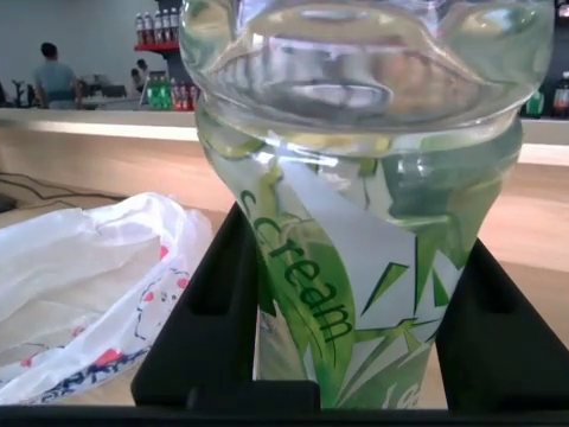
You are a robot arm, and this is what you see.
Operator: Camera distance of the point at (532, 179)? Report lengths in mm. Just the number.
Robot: 444
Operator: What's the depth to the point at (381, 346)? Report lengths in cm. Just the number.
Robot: 8.7
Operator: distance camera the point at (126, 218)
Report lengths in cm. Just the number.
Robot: 53.2
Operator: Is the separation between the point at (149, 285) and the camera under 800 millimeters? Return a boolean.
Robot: True
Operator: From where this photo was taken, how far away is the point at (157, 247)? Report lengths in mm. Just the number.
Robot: 544
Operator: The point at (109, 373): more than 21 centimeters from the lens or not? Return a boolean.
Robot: True
